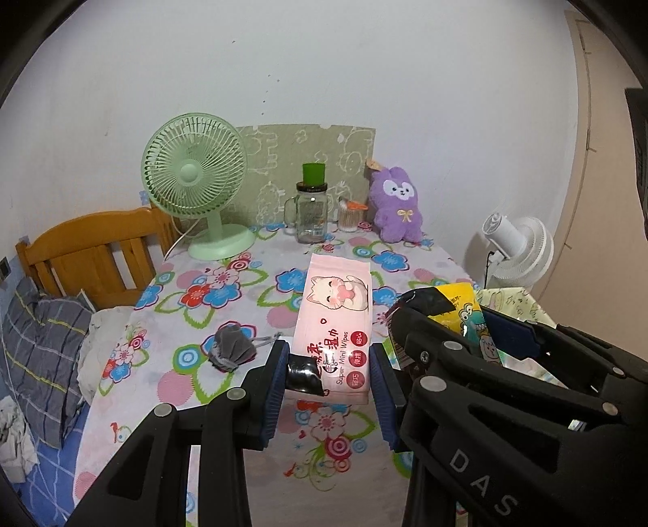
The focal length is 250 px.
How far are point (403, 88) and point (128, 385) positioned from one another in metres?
0.88

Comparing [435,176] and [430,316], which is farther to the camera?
[435,176]

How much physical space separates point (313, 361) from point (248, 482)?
0.620ft

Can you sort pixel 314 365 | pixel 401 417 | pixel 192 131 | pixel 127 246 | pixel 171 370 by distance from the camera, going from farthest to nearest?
1. pixel 127 246
2. pixel 192 131
3. pixel 171 370
4. pixel 314 365
5. pixel 401 417

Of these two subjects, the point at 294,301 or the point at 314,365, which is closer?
the point at 314,365

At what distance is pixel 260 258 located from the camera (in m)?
0.53

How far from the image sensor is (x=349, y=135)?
0.58 metres

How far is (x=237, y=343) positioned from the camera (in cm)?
28.6

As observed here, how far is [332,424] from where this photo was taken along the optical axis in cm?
24.4

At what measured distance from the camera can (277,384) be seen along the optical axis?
0.09m

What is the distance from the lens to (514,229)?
64.0 centimetres

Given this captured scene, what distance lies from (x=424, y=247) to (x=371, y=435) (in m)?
0.50

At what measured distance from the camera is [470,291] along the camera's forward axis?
11.8 cm

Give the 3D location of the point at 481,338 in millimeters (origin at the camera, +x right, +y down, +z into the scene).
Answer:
(78, 28, 106)

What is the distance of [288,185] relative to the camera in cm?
63.8

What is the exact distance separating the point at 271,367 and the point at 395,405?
50mm

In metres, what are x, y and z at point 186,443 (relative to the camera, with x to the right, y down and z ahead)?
(-0.048, 0.055, 0.062)

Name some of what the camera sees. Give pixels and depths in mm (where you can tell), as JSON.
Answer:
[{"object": "green fan", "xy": [194, 178], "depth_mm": 371}, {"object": "glass jar", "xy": [311, 215]}, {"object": "plaid pillow", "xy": [40, 341]}, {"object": "purple plush toy", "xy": [397, 202], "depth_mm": 590}, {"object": "pink wipes pack", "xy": [339, 324], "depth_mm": 125}, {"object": "small cotton-swab holder", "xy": [350, 217], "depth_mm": 635}]
